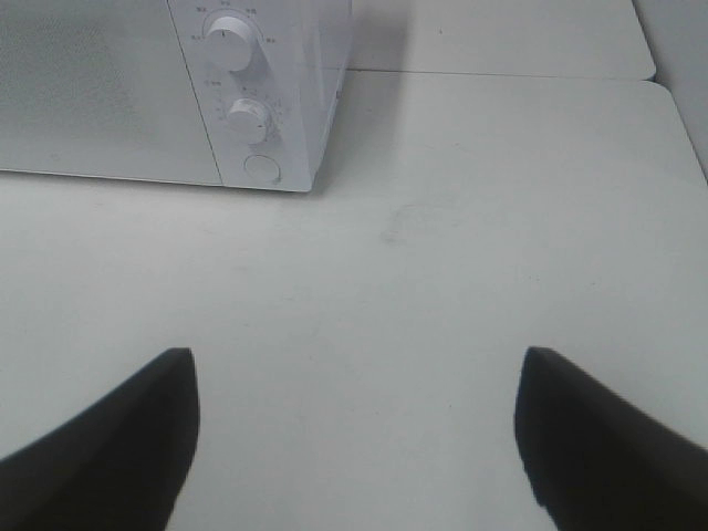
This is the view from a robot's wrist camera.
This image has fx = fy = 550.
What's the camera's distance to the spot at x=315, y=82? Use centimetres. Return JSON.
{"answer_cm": 52.9}

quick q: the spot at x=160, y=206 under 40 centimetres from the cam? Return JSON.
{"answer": false}

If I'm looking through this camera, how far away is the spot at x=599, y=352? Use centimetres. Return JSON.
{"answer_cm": 45.0}

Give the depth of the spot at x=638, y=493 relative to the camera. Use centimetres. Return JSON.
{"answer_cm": 7.7}

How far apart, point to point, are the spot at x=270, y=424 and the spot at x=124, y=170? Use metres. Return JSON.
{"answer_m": 0.314}

